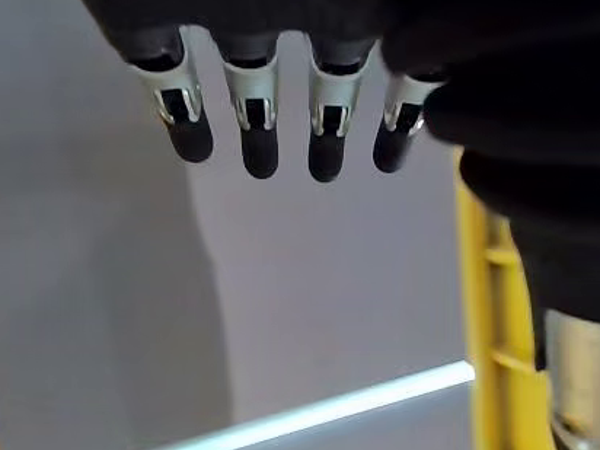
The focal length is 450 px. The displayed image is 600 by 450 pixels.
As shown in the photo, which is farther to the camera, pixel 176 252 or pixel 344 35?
pixel 176 252

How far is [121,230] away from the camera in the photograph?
79.7cm

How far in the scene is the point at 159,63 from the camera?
10.7 cm

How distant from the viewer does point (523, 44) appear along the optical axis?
61mm

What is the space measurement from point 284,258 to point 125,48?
0.774m

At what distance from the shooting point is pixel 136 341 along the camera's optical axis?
0.788 metres

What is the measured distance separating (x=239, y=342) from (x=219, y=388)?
0.092 meters

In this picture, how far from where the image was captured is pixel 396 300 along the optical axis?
3.007 feet

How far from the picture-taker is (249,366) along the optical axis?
83.2 cm

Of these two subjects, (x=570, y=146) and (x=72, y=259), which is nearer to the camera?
(x=570, y=146)

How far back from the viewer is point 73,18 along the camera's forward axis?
2.633 ft

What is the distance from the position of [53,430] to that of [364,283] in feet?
2.046

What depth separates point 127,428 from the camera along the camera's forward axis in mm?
772

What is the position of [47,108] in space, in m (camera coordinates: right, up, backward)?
(-0.410, 0.184, -0.784)

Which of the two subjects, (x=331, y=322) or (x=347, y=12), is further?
(x=331, y=322)

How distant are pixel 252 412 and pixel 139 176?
0.475m

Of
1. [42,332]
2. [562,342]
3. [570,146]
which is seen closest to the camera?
[570,146]

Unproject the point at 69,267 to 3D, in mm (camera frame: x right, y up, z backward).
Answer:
(-390, -73, -773)

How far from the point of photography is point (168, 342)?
2.627 feet

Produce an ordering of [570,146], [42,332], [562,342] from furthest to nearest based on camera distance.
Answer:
1. [42,332]
2. [562,342]
3. [570,146]

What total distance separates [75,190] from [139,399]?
378 millimetres

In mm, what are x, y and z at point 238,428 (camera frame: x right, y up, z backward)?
(-118, -386, -818)
